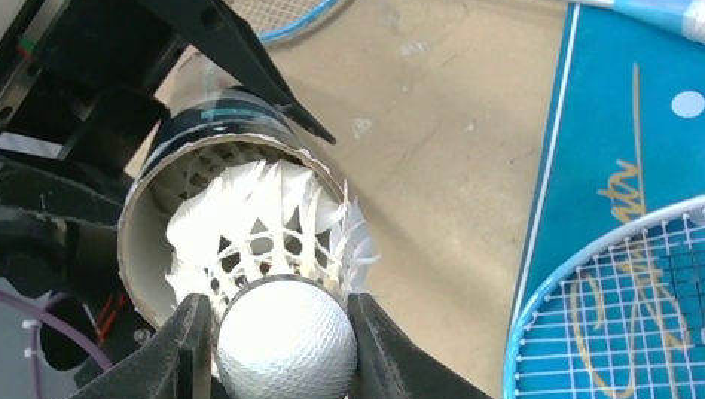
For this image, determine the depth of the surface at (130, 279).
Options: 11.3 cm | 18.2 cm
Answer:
18.2 cm
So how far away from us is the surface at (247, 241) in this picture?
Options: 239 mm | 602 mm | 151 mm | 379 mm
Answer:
151 mm
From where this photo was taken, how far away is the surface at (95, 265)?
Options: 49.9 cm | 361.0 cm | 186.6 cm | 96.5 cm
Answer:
49.9 cm
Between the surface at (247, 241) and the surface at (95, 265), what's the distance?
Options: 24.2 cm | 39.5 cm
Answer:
39.5 cm
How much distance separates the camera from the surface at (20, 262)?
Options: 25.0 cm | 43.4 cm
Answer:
43.4 cm
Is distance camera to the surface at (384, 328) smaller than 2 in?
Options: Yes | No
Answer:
No
